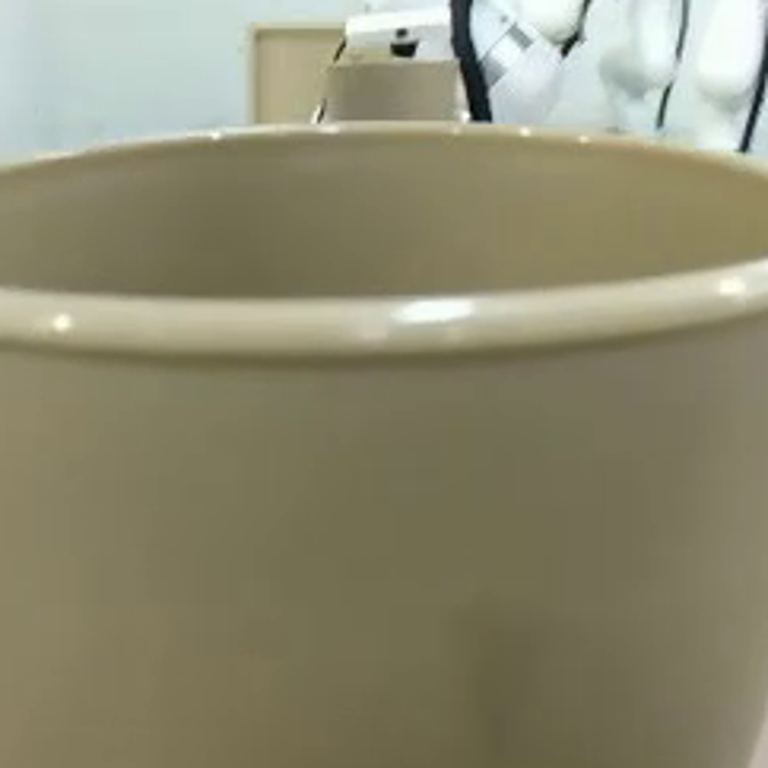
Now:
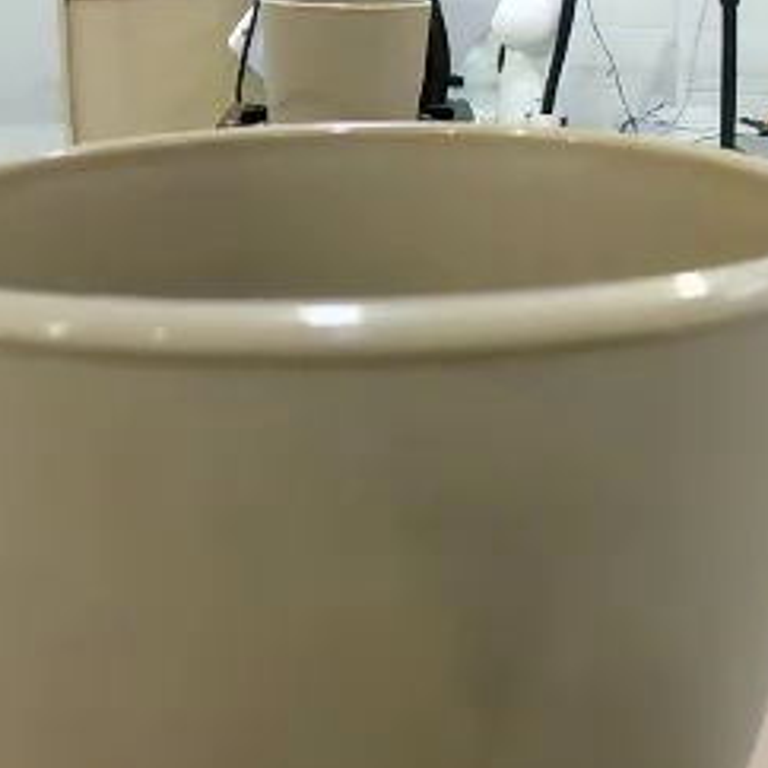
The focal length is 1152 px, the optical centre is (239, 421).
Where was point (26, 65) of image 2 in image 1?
[173, 103]
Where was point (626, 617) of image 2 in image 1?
on the gripper
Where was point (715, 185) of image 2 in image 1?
on the gripper
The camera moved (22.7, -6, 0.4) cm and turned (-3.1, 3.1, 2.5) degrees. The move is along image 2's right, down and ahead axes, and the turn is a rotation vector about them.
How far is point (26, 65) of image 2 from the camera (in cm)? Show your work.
Match in image 1: (173, 103)
Lens distortion: too large to triangulate
Depth by eye ≈ 352.0 cm
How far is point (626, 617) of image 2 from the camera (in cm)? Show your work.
Match in image 1: it moves with the camera, so can't triangulate
Depth by eye ≈ 6.3 cm
